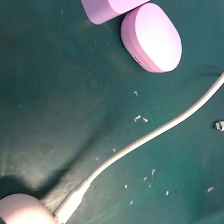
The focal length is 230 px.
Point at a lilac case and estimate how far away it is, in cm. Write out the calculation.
Location: (150, 37)
Opposite edges: (130, 54), (173, 25)
Size in the image = √((173 - 130)² + (54 - 25)²) = 52 px
Real size ≈ 4.5 cm
Distance = focal length × real size / size in the image = 230 × 4.5 / 52 = 19.9 cm
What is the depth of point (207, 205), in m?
0.28
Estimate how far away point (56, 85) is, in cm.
16.5
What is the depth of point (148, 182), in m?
0.22
